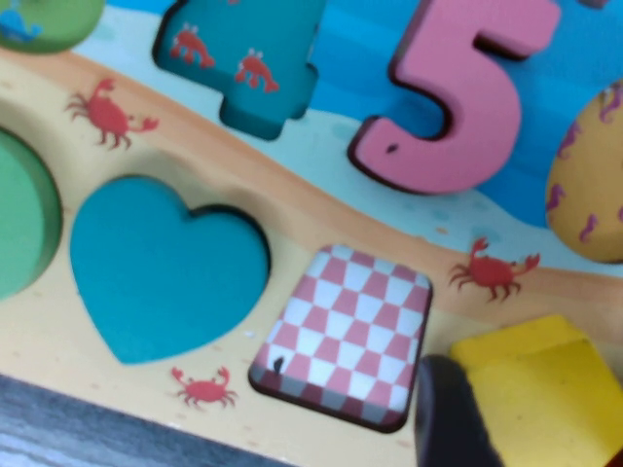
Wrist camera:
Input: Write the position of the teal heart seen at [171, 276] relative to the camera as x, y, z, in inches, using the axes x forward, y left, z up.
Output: [3.6, 0.8, -0.2]
